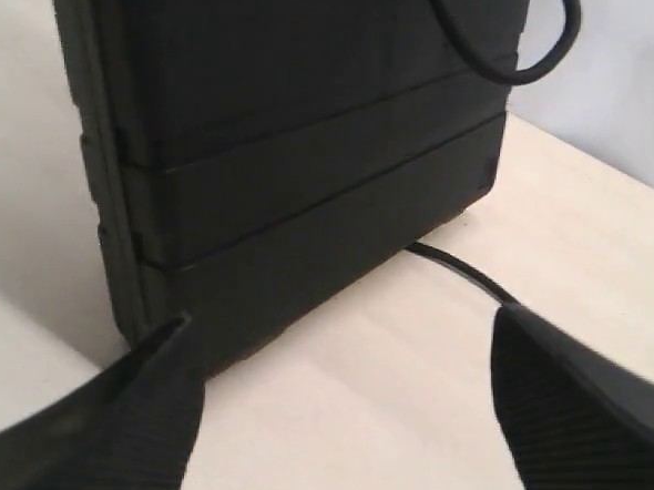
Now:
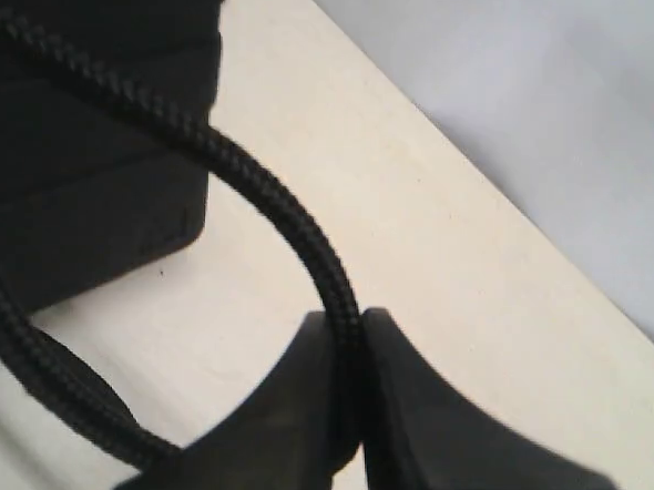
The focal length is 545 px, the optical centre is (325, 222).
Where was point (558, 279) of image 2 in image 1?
out of view
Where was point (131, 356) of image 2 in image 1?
[474, 269]
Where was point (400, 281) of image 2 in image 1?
[593, 230]
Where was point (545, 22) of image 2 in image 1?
[622, 58]
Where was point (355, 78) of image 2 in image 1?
hidden
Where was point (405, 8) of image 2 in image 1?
hidden
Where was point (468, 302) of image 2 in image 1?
[642, 240]
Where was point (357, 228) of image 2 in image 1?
[551, 205]
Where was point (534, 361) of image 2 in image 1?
out of view
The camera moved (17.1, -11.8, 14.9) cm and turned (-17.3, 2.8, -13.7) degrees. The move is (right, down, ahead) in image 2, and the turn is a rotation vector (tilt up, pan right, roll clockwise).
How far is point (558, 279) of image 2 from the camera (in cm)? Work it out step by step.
Match in image 1: out of view, so can't triangulate
Depth ≈ 38.9 cm
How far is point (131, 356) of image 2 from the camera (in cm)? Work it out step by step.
Match in image 1: (474, 269)
Lens distortion: small
Corrected for the turn = (474, 269) rotated by (17.3, -2.8, 13.7) degrees = (452, 136)
Shift in x = 452 - 131 = 321 px
Pixels from centre = 452 - 325 = 127 px
Depth = (focal length · move right - pixels from centre · move ahead) / shift = (545 · 17.1 - 127 · 14.9) / 321 = (9319.5 - 1892.3) / 321 = 7427.2 / 321 = 23.1 cm
